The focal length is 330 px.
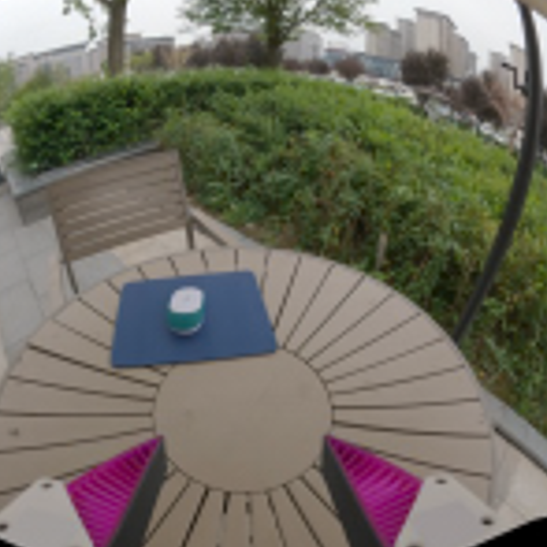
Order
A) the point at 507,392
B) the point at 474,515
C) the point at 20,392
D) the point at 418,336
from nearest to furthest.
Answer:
the point at 474,515 → the point at 20,392 → the point at 418,336 → the point at 507,392

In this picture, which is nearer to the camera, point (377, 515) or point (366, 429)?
point (377, 515)

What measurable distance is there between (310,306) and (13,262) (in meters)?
2.310

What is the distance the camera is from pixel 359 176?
1.850 m

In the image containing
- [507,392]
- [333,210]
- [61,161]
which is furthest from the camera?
[61,161]

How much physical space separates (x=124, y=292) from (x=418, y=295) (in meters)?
1.458

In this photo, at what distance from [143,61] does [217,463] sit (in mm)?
5518

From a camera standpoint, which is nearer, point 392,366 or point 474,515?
point 474,515

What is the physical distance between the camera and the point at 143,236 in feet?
3.405

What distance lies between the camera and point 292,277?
648 millimetres

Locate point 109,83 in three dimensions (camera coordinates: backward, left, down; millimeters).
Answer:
(-2519, 1542, -1974)

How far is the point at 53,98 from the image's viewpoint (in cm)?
215.6

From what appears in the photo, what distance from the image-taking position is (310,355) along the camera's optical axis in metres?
0.486

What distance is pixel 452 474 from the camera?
1.070 ft

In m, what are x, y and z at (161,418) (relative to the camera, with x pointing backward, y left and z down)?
(-0.370, 0.142, 0.183)

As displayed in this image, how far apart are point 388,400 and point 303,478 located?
6.86 inches

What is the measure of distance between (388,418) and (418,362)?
0.428ft

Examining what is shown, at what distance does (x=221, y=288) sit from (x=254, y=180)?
1895mm

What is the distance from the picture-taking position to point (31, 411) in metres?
0.336

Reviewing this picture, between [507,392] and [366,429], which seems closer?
[366,429]

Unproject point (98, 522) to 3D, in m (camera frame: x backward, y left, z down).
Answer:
(-0.067, 0.053, 0.076)

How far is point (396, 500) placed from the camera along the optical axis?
0.280 feet

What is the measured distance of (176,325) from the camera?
48.4 centimetres
